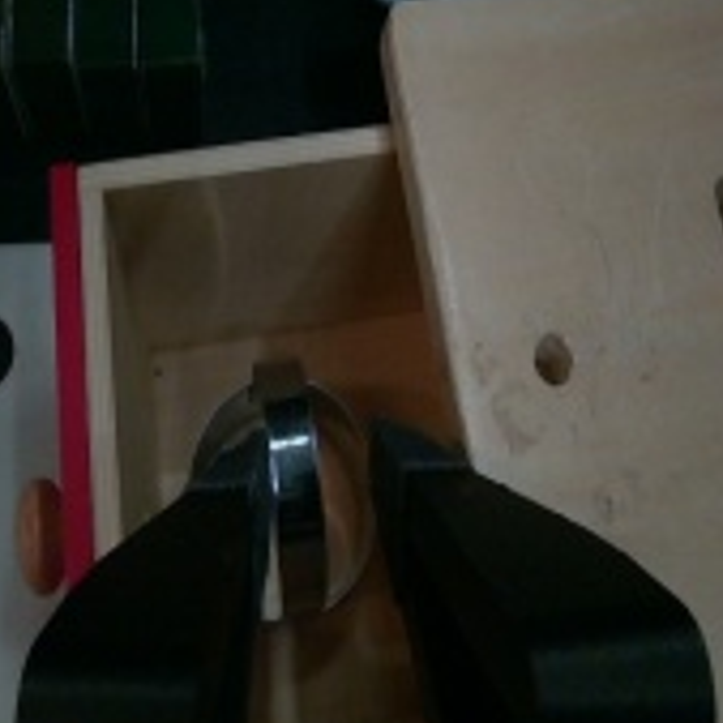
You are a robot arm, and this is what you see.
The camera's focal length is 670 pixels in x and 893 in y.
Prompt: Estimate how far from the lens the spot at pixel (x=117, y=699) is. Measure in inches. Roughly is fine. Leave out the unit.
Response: 3

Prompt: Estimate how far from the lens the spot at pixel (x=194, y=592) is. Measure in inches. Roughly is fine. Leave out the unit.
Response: 3

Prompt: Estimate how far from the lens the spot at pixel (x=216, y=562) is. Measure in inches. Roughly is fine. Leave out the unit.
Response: 3

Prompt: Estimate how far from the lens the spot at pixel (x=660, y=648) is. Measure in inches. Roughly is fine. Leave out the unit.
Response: 3

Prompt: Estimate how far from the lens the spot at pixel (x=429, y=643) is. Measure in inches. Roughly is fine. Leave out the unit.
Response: 5

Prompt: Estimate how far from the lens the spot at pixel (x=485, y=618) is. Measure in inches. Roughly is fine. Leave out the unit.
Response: 3

